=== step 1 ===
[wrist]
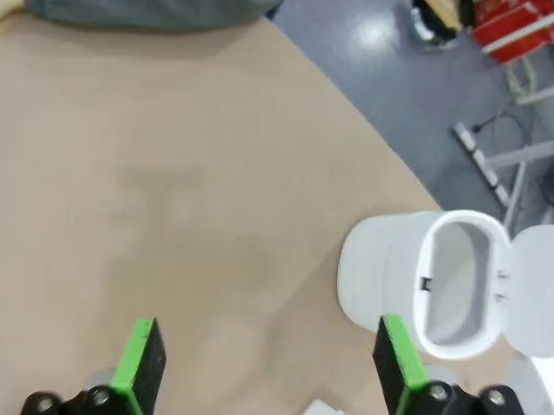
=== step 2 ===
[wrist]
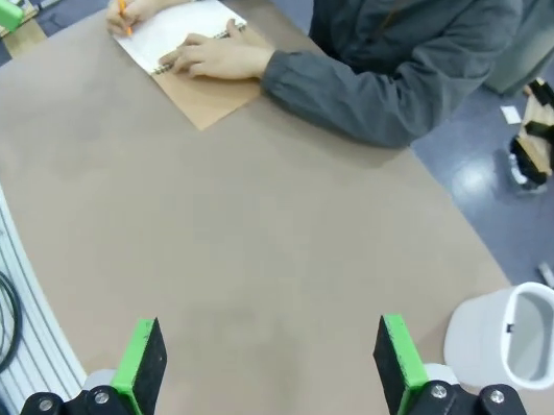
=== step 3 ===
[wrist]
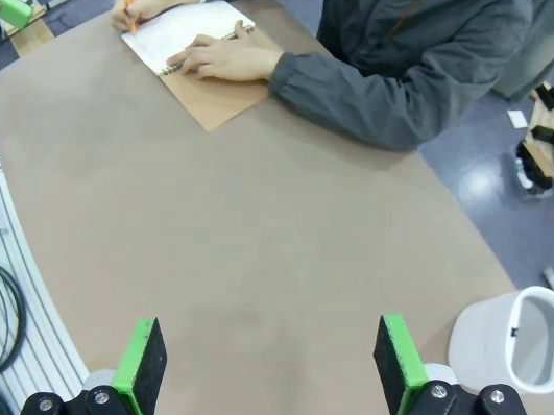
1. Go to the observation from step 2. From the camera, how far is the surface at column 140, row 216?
20 inches
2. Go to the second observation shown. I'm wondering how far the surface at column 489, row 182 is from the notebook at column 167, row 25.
66 inches
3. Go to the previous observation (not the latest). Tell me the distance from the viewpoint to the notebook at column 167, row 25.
25 inches
